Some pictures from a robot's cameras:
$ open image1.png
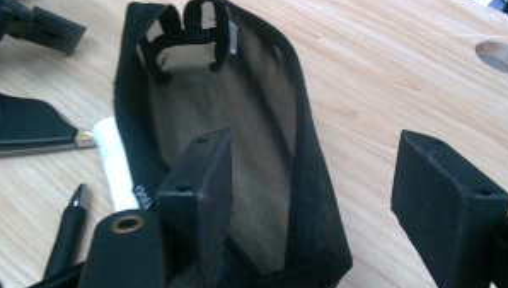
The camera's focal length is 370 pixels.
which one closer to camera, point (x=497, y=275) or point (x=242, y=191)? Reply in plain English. Of point (x=497, y=275) and point (x=242, y=191), the camera is closer to point (x=497, y=275).
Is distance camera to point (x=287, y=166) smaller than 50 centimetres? yes
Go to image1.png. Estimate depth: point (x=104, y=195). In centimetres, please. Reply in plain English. In camera coordinates, point (x=104, y=195) has a depth of 21.7 centimetres.
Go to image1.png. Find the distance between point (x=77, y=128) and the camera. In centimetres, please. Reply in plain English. The distance between the lens and point (x=77, y=128) is 23.4 centimetres.
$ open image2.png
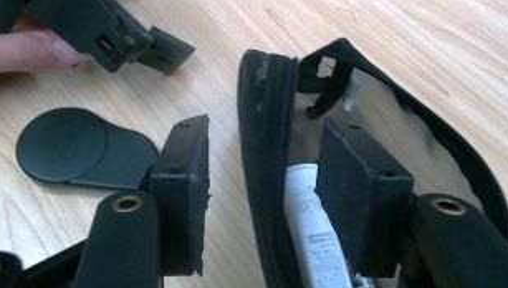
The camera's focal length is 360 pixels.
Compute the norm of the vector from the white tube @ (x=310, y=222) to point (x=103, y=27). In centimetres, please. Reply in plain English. Going straight from the white tube @ (x=310, y=222) to point (x=103, y=27) covers 14.1 centimetres.
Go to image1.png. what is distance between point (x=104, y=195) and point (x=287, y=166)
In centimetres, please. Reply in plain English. The real-world distance between point (x=104, y=195) and point (x=287, y=166) is approximately 10.9 centimetres.
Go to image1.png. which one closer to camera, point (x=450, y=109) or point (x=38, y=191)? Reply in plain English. Of point (x=450, y=109) and point (x=38, y=191), the shallower in depth is point (x=38, y=191).
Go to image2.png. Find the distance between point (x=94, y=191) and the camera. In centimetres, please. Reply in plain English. Looking through the camera, point (x=94, y=191) is about 19.3 centimetres away.
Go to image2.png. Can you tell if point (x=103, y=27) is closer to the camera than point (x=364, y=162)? no
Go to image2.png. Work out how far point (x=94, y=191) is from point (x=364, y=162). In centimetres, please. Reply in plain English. The direct distance between point (x=94, y=191) and point (x=364, y=162) works out to 16.0 centimetres.
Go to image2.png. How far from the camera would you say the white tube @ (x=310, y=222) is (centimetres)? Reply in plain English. The camera depth at the white tube @ (x=310, y=222) is 18.2 centimetres.
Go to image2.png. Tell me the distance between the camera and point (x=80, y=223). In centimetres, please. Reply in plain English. Point (x=80, y=223) appears at a camera distance of 18.4 centimetres.
